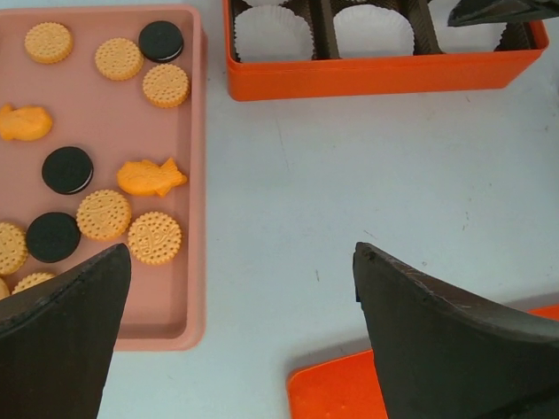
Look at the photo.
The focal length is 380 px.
To move the orange box at 386,75 toward the middle of the image, do I slide it right or left? -> left
Say the orange box at 386,75 is blown rightward. Does it drift toward the middle or the edge of the image? -> the edge
